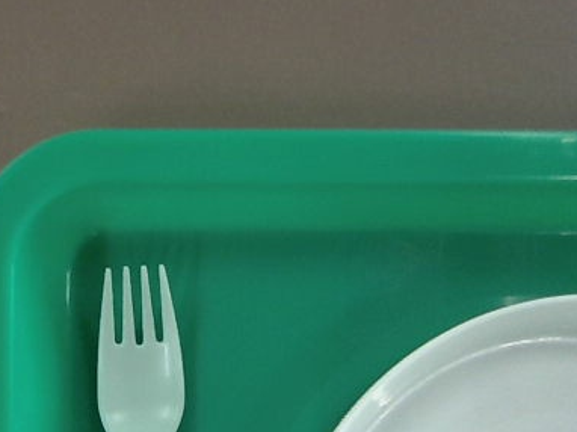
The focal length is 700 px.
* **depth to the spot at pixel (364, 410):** 196 mm.
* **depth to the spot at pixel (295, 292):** 219 mm.
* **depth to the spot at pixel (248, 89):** 226 mm.
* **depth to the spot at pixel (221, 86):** 225 mm.
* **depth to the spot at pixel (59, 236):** 196 mm.
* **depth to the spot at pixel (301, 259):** 220 mm.
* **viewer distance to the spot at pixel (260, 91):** 226 mm.
